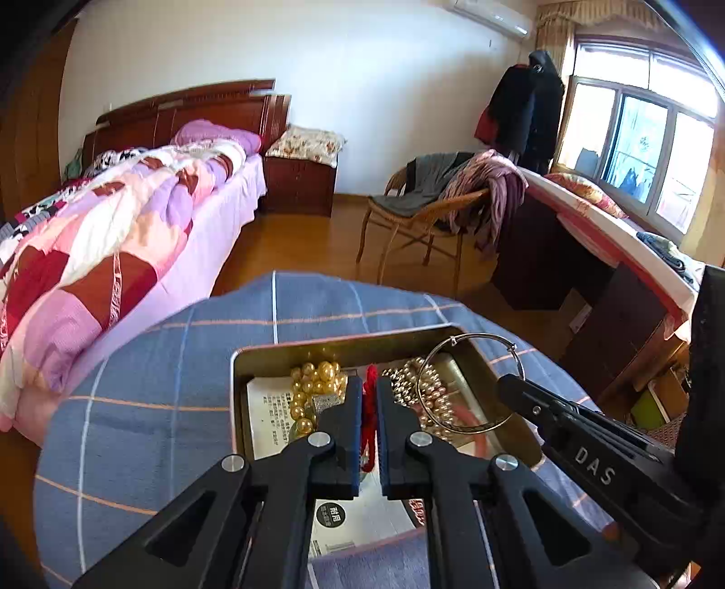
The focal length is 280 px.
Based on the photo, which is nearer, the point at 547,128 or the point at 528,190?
the point at 528,190

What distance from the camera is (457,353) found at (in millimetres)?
253

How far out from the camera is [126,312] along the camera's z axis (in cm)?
39.4

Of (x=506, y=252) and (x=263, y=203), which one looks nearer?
(x=506, y=252)

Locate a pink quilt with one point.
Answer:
[113,236]

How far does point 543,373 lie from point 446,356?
0.400ft

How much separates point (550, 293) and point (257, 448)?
176.6cm

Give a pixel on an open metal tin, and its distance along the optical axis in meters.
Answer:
(235, 363), 0.181 meters

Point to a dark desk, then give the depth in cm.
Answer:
[588, 280], 124.3 cm

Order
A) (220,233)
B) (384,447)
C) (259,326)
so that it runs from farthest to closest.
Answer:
(220,233), (259,326), (384,447)

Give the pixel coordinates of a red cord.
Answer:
(370, 407)

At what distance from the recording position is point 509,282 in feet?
4.871

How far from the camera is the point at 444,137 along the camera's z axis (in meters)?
1.995

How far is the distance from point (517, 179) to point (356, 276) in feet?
3.030

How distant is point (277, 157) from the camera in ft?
5.354

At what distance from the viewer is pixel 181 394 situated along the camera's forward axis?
0.185 m

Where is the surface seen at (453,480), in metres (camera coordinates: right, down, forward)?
(0.022, 0.042, 0.058)

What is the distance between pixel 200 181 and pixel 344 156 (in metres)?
1.512

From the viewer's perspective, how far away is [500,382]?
0.503 feet

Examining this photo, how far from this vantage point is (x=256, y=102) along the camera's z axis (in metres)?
1.477

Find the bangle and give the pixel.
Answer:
(419,387)

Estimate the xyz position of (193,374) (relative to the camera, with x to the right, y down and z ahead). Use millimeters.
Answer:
(-146, 53, 201)

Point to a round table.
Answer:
(136, 430)
